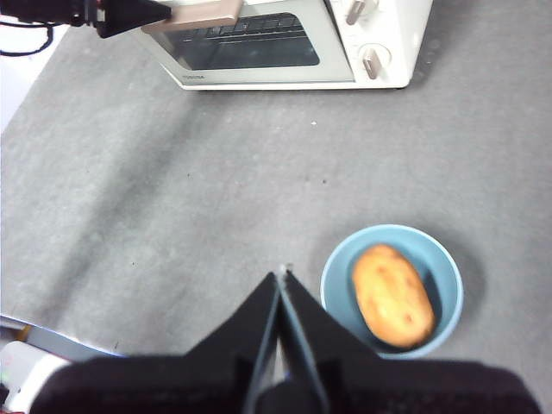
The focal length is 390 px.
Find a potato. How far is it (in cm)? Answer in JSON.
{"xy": [392, 296], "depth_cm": 33.7}
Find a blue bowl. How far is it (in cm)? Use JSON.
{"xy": [341, 297], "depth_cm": 38.0}
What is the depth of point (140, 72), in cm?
75.5
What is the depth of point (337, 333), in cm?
9.0
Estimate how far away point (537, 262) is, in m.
0.36
